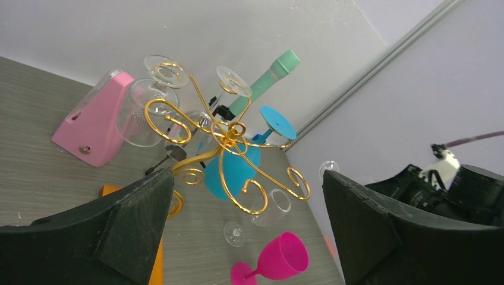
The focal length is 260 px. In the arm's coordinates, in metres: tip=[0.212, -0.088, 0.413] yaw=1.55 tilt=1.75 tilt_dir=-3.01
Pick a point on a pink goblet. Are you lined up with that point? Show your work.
Pink goblet: pixel (280, 268)
Spot straight below the gripper: below the picture
Error right in the picture ≈ 0.286 m
Error up in the picture ≈ 0.144 m
Picture right, in the arm's axes = (cos(yaw), sin(yaw)) = (cos(1.55), sin(1.55)) = (0.021, 1.000)
Picture up, in the arm's axes = (-sin(yaw), cos(yaw)) = (-1.000, 0.021)
Move = error right × picture right + error up × picture up = 0.286 × (0.021, 1.000) + 0.144 × (-1.000, 0.021) = (-0.138, 0.289) m
New position = tip + move = (0.212, -0.088) + (-0.138, 0.289) = (0.074, 0.201) m
Length of the move = √((-0.138)² + 0.289²) = 0.320 m
Lined up (within 0.02 m)? 0.320 ≥ 0.02, so no
